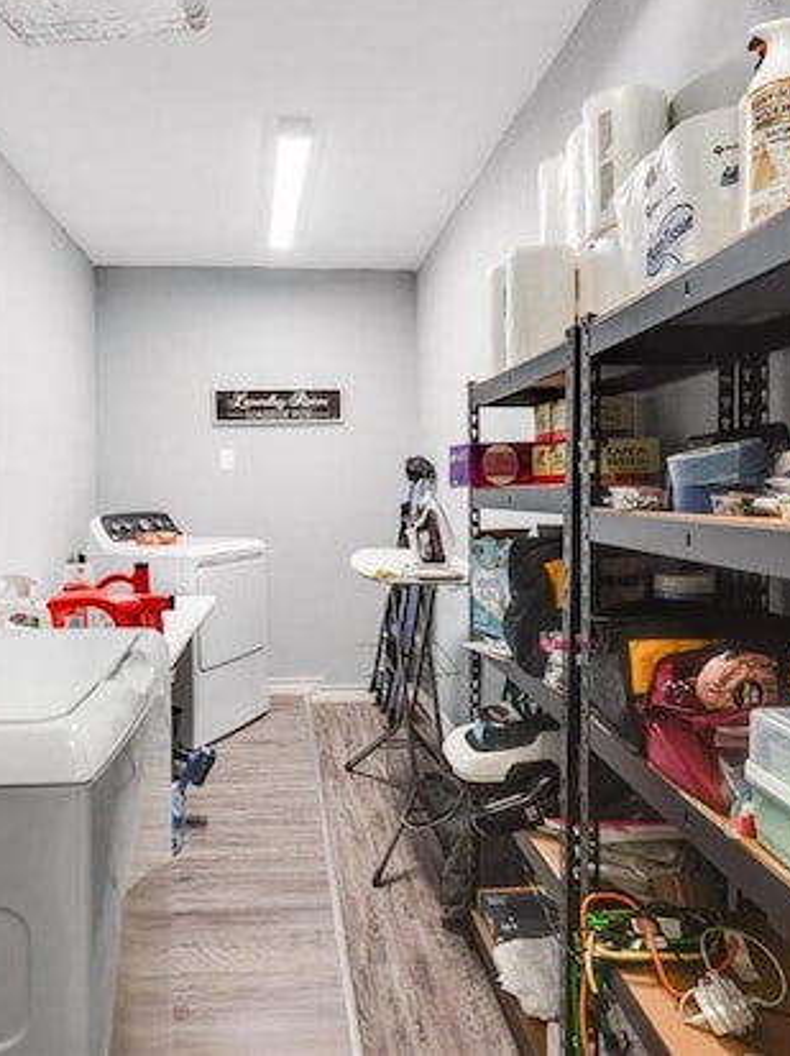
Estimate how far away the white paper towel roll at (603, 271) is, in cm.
152.7
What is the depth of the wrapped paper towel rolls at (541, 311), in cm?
166.4
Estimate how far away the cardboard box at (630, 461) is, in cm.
161.5
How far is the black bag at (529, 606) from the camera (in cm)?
177.9
